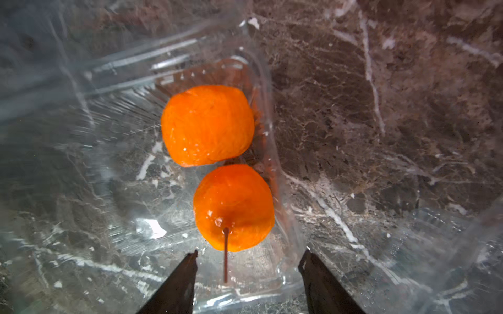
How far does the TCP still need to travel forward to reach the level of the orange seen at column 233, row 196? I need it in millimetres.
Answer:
Approximately 27 mm.
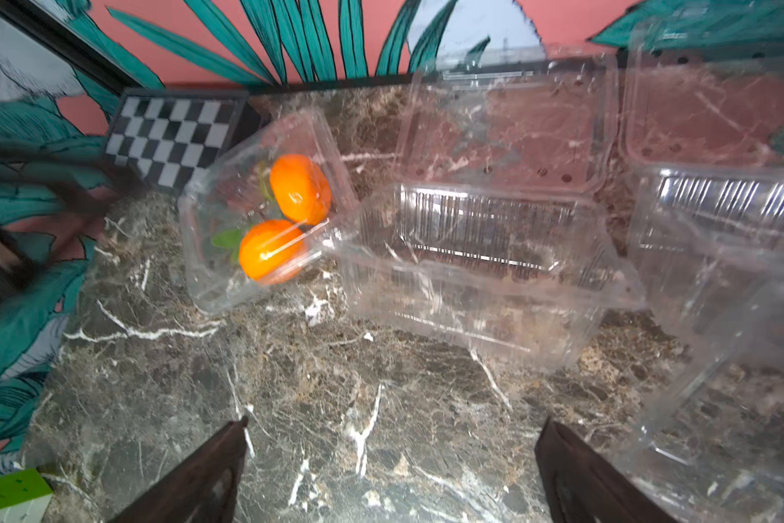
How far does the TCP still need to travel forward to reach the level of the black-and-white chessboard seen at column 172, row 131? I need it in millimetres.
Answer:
Approximately 343 mm.
